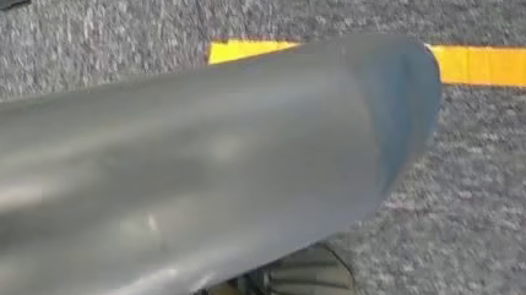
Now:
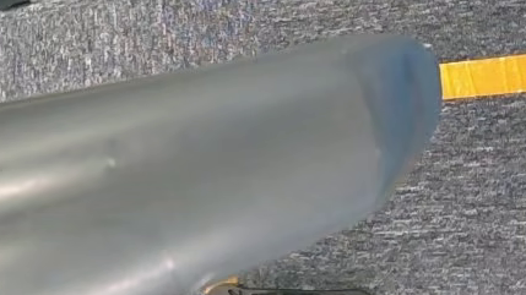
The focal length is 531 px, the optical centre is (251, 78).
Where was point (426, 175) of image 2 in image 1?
[428, 154]
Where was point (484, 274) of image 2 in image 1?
[468, 253]
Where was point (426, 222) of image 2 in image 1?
[421, 198]
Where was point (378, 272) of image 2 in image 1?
[367, 239]
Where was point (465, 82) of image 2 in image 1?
[481, 69]
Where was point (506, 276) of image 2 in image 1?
[488, 256]
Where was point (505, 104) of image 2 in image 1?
[517, 96]
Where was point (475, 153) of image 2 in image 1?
[479, 139]
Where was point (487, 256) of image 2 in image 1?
[473, 236]
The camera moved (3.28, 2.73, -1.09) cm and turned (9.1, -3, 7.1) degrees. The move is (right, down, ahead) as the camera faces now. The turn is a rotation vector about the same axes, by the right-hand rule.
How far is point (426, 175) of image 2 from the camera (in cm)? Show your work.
In image 1: (428, 154)
Lens distortion: small
Without the rotation = (428, 154) rotated by (-9.1, 3, -7.1) degrees = (480, 219)
Disparity in x = 480 - 426 = 54 px
Pixels from centre = 480 - 251 = 229 px
Depth = (focal length · move right - pixels from centre · move ahead) / disparity = (531 · 3.28 - 229 · (-1.09)) / 54 = (1741.68 - (-249.61)) / 54 = 1991.29 / 54 = 36.9 cm
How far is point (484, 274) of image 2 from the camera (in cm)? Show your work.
In image 1: (468, 253)
Lens distortion: small
Without the rotation = (468, 253) rotated by (-9.1, 3, -7.1) degrees = (544, 325)
Disparity in x = 544 - 484 = 60 px
Pixels from centre = 544 - 251 = 293 px
Depth = (focal length · move right - pixels from centre · move ahead) / disparity = (531 · 3.28 - 293 · (-1.09)) / 60 = (1741.68 - (-319.37)) / 60 = 2061.05 / 60 = 34.4 cm
